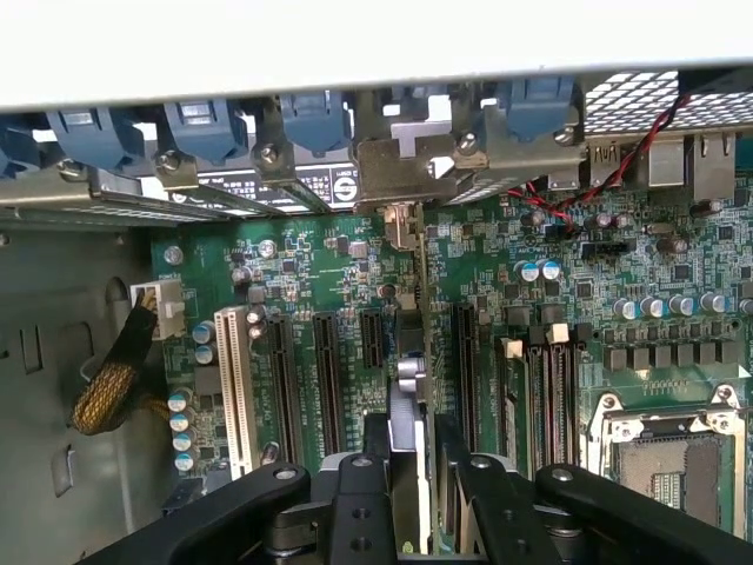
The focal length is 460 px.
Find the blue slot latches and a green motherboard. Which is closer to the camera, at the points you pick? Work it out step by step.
Blue slot latches: at (312, 117), depth: about 8.0 cm
Green motherboard: at (553, 253), depth: about 20.8 cm
Comparison: 8.0 < 20.8
Answer: blue slot latches
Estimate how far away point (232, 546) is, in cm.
8.6
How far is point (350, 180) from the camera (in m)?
0.205
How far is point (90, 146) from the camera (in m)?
0.083
